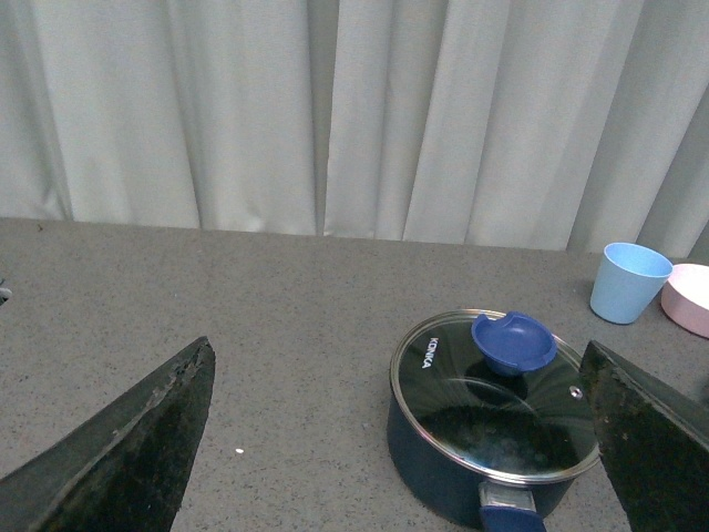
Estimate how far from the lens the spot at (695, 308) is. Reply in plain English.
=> Looks like 54.3 centimeters.
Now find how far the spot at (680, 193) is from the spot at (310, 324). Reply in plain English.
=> They're about 60.7 centimeters apart.
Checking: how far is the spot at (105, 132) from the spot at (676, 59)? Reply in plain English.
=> Just about 77.1 centimeters.
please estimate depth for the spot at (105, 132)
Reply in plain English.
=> 61.7 centimeters.
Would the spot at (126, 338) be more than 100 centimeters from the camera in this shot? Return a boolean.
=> false
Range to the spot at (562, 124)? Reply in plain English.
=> It's roughly 59.9 centimeters from the lens.
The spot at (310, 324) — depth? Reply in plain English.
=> It's roughly 52.6 centimeters from the lens.
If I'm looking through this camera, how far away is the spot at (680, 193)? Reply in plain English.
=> 67.8 centimeters.
